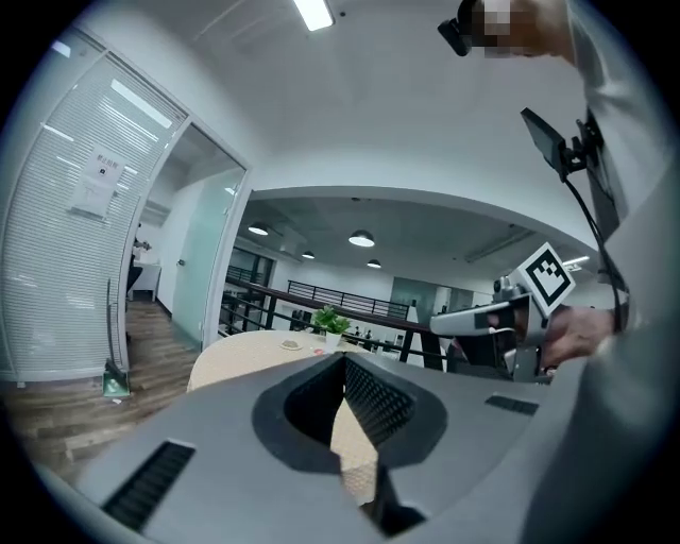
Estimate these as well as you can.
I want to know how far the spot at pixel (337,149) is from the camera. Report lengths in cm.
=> Maybe 161cm.
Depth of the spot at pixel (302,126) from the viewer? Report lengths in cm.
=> About 184cm.
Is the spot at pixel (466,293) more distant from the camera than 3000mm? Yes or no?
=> yes
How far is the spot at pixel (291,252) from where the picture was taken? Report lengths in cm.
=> Somewhere near 549cm.
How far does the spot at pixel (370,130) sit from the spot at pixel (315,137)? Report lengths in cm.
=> 74cm or so.
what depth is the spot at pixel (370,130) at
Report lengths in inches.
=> Depth: 60in.
